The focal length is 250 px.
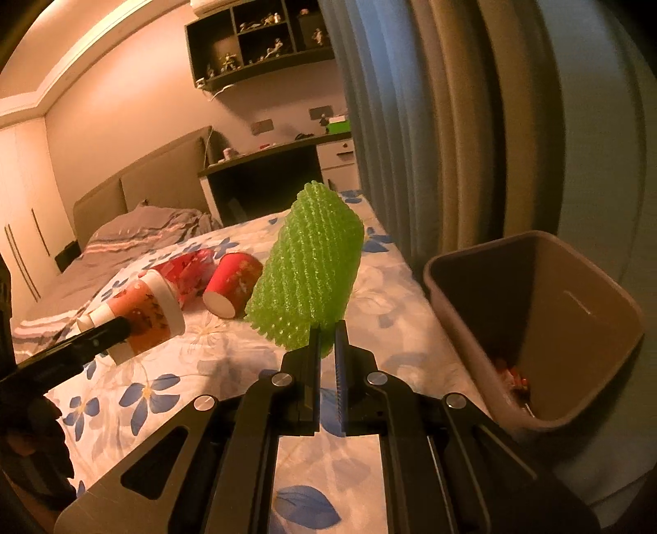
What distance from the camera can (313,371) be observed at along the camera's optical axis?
8.7cm

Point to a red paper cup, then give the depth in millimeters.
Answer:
(232,284), 314 millimeters

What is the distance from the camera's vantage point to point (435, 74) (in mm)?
308

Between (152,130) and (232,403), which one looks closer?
(232,403)

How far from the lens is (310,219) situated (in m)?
0.154

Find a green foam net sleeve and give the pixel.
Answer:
(308, 279)

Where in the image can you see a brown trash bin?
(575,403)

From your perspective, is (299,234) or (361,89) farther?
(361,89)

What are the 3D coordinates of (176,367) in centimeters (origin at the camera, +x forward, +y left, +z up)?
(25.7, 18.7, -12.2)

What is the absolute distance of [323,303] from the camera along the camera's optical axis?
0.415 ft

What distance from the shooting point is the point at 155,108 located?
1396 mm

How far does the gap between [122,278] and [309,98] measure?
5.634ft

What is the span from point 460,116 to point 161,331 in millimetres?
422

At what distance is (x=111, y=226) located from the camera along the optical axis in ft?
4.555

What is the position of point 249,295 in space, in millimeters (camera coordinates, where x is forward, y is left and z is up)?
(328, 105, -35)

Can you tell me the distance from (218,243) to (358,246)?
1.691ft

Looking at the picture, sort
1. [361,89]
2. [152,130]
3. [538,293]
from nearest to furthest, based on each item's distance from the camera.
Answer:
[538,293] < [361,89] < [152,130]

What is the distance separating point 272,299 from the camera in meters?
0.125

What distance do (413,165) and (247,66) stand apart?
1466 mm

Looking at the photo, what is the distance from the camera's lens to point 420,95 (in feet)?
1.308
